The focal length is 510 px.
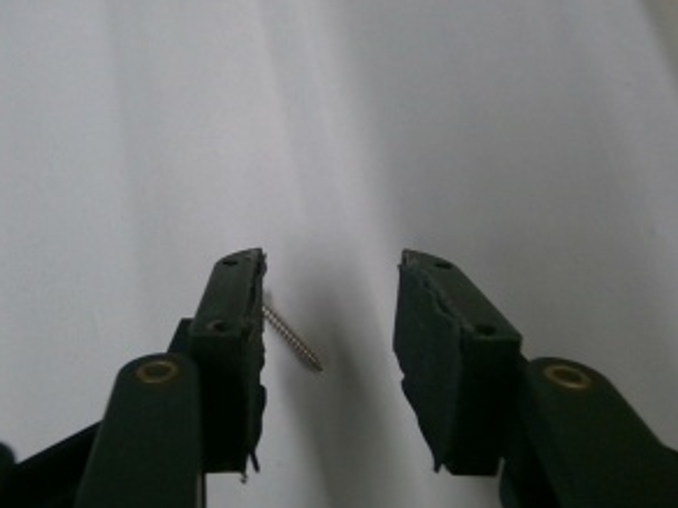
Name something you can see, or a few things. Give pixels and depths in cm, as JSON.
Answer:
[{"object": "screw", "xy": [291, 335], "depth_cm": 12.7}]

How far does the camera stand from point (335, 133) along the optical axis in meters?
0.141

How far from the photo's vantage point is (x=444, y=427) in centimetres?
7.7

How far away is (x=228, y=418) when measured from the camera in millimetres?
69

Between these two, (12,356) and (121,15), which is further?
(121,15)

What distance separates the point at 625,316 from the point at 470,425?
79 millimetres

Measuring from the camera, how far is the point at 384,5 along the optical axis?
15.2cm

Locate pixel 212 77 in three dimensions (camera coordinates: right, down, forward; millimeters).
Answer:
(-37, -52, 144)

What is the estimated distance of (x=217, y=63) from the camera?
0.145 m

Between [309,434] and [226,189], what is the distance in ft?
0.221

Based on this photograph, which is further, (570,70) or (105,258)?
(570,70)

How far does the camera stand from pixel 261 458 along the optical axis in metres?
0.120

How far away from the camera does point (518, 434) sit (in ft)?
0.235

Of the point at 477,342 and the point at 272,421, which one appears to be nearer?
the point at 477,342

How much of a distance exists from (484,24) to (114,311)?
0.132 m

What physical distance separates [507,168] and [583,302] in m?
0.039

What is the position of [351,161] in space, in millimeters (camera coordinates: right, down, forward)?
(3, -25, 140)

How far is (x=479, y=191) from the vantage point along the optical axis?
0.139 m
